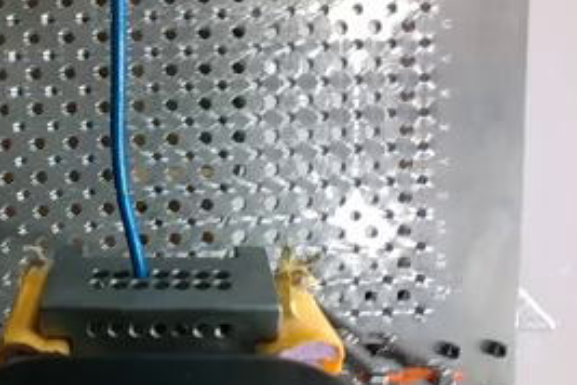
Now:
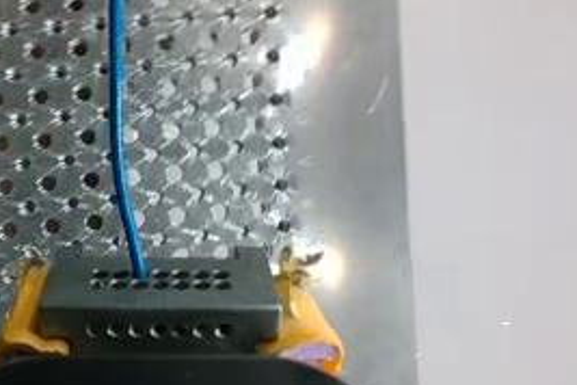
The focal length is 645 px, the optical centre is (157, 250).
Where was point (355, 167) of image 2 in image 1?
[484, 67]
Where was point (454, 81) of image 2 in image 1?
[568, 2]
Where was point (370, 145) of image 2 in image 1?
[498, 50]
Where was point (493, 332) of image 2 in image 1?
out of view
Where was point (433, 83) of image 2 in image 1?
[551, 2]
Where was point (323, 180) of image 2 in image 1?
[456, 76]
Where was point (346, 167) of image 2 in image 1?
[477, 66]
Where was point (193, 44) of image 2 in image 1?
out of view
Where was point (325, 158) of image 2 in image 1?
[460, 58]
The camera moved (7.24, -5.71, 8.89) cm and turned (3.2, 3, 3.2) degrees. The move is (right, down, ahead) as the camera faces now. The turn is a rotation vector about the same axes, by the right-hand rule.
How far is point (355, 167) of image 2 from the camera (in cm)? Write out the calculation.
Same point in image 1: (484, 67)
Lens distortion: small
Corrected for the turn = (484, 67) rotated by (-3.2, -3, -3.2) degrees = (429, 93)
Parallax in x = 429 − 355 = 74 px
Pixels from centre = 429 − 157 = 272 px
Depth = (focal length × move right − pixels from centre × move ahead) ÷ parallax = (645 × 7.24 − 272 × 8.89) ÷ 74 = (4669.8 − 2418.08) ÷ 74 = 2251.72 ÷ 74 = 30.4 cm
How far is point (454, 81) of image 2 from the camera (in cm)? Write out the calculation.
Same point in image 1: (568, 2)
Lens distortion: small
Corrected for the turn = (568, 2) rotated by (-3.2, -3, -3.2) degrees = (502, 29)
Parallax in y = 29 − 81 = -52 px
Pixels from centre = 29 − 250 = -221 px
Depth = (focal length × move down − pixels from centre × move ahead) ÷ parallax = (645 × (-5.71) − (-221) × 8.89) ÷ (-52) = (-3682.95 − (-1964.69)) ÷ (-52) = -1718.26 ÷ (-52) = 33.0 cm
